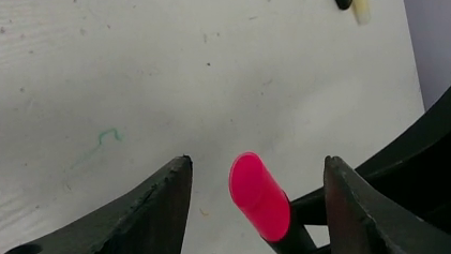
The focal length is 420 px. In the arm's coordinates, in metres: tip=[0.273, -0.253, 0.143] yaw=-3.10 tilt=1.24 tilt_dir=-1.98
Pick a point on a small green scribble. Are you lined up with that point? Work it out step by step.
Small green scribble: at (109, 133)
Where the gripper would land if it went straight down: (74, 164)
Offset right in the image ≈ 0.020 m
Offset up in the image ≈ 0.018 m
Image right, in the arm's axes = (cos(yaw), sin(yaw)) = (cos(-3.10), sin(-3.10)) = (-0.999, -0.042)
Image up, in the arm's axes = (-sin(yaw), cos(yaw)) = (0.042, -0.999)
Move = offset right * image right + offset up * image up = 0.020 * (-0.999, -0.042) + 0.018 * (0.042, -0.999) = (-0.019, -0.019) m
New position = tip + move = (0.273, -0.253) + (-0.019, -0.019) = (0.254, -0.272) m
Distance to move = sqrt((-0.019)^2 + (-0.019)^2) = 0.027 m
Lined up (within 0.02 m)? 0.027 >= 0.02, so no
